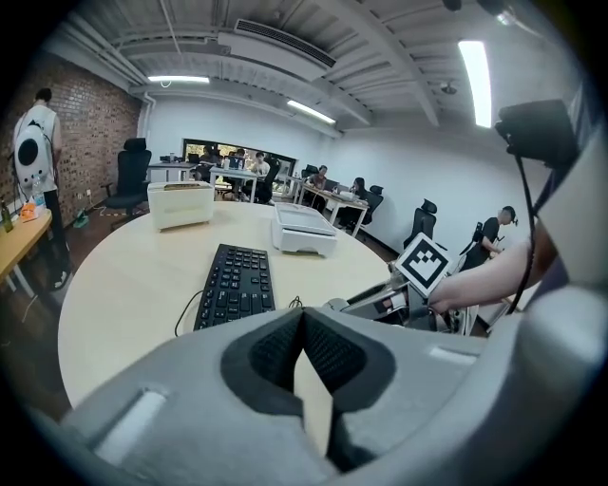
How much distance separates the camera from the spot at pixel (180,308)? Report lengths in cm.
Approximately 18.7 cm.
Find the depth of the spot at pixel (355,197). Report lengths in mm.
Around 2400 mm.
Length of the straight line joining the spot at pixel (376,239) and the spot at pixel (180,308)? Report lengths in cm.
Somewhere around 345.1 cm.
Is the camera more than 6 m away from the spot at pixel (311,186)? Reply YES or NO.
NO
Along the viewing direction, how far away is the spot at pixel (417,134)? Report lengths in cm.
The spot at pixel (417,134) sits about 202.6 cm away.
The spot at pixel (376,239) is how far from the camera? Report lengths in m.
3.074 m from the camera.
